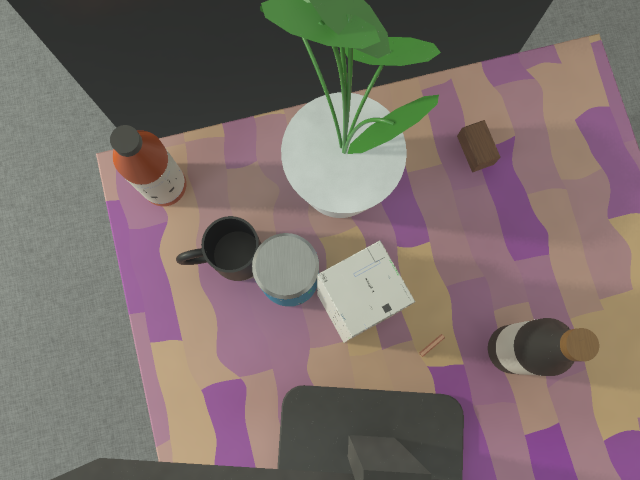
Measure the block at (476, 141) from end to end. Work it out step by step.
Real span ≈ 5.6 cm
Endpoints: (470, 125), (486, 166)
Apparent span = sqrt((486 - 470)^2 + (166 - 125)^2) = 44 px
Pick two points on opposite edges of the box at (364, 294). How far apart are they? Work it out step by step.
Real span ≈ 6.7 cm
Endpoints: (345, 260), (379, 322)
Apparent span = sqrt((379 - 345)^2 + (322 - 260)^2) = 71 px
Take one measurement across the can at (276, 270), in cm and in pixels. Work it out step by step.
Real span ≈ 7.2 cm
Endpoints: (252, 270), (318, 270)
Apparent span = 318 - 252 = 66 px
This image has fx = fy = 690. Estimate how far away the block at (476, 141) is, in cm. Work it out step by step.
Distance = focal length * real span / apparent span = 690 * 5.6 / 44 = 87.8 cm
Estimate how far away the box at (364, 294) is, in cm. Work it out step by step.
Distance = focal length * real span / apparent span = 690 * 6.7 / 71 = 65.1 cm
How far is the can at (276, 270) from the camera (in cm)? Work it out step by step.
Distance = focal length * real span / apparent span = 690 * 7.2 / 66 = 75.3 cm
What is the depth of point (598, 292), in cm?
86.3
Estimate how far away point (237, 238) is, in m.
0.869
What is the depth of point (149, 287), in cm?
86.2
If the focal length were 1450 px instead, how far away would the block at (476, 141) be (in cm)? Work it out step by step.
Distance = focal length * real span / apparent span = 1450 * 5.6 / 44 = 184.5 cm
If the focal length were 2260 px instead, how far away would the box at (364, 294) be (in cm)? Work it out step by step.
Distance = focal length * real span / apparent span = 2260 * 6.7 / 71 = 213.3 cm
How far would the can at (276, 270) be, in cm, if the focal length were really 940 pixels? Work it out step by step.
Distance = focal length * real span / apparent span = 940 * 7.2 / 66 = 102.5 cm
